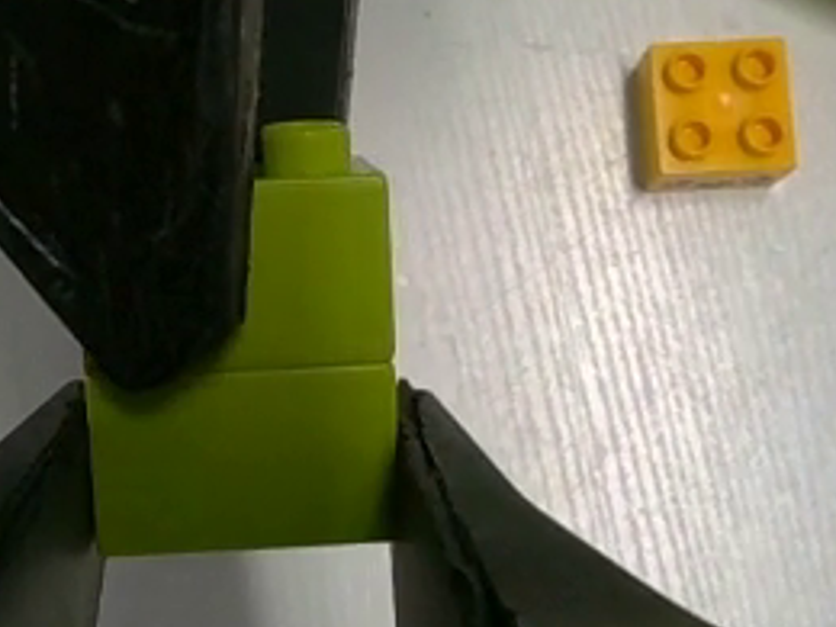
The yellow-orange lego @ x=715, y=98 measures 3.4 cm across.
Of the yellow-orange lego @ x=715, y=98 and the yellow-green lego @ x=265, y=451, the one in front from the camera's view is the yellow-green lego.
